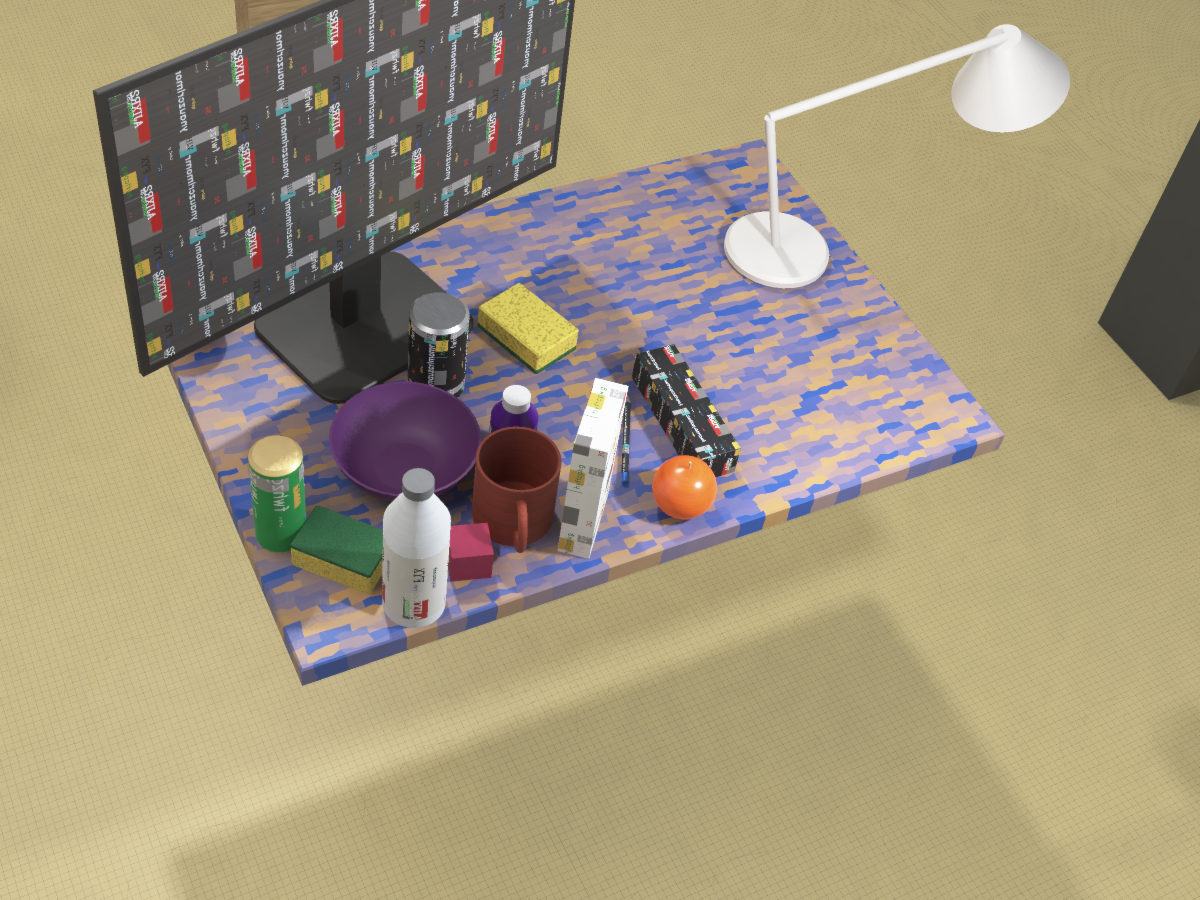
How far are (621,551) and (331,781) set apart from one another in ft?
2.83

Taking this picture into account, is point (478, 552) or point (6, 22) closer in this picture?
point (478, 552)

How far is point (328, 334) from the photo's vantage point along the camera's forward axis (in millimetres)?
1816

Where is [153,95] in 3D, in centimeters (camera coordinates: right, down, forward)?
(-39.9, -31.7, 138.7)

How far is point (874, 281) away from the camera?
1999 mm

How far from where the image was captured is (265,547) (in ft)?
5.29

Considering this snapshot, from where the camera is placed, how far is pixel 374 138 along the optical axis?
5.368 feet

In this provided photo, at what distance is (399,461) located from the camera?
1712 mm

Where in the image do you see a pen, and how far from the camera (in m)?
(626, 441), 1.764 m

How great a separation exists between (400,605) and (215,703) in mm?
944

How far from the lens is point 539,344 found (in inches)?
71.29

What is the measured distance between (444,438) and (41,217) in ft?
5.40

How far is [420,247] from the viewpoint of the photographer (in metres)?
1.95

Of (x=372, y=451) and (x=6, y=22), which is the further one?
(x=6, y=22)

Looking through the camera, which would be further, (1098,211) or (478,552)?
(1098,211)

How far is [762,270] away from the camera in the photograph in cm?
196.1

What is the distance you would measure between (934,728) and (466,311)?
1.20 m

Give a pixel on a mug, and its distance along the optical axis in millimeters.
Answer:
[516,470], 1698 millimeters

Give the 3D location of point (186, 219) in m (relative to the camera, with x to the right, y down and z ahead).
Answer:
(-0.404, -0.225, 1.514)
